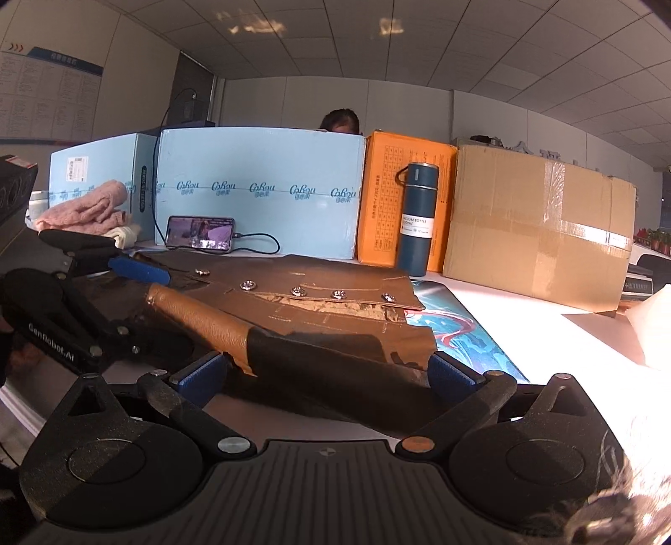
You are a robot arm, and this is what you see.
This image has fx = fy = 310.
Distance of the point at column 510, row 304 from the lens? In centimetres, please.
48.3cm from the camera.

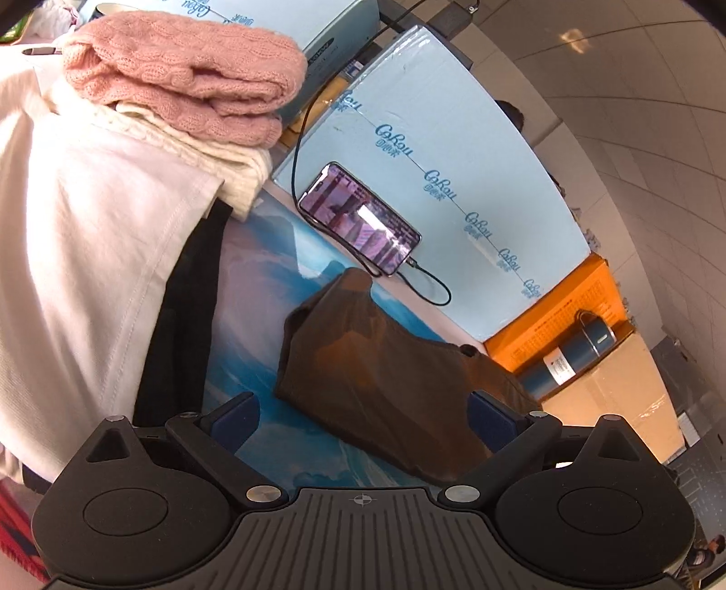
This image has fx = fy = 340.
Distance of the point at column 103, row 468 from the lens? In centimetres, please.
5.5cm from the camera.

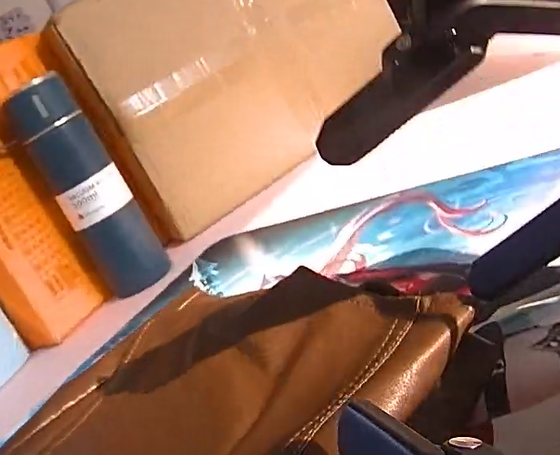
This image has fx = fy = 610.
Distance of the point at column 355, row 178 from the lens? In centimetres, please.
53.4cm from the camera.

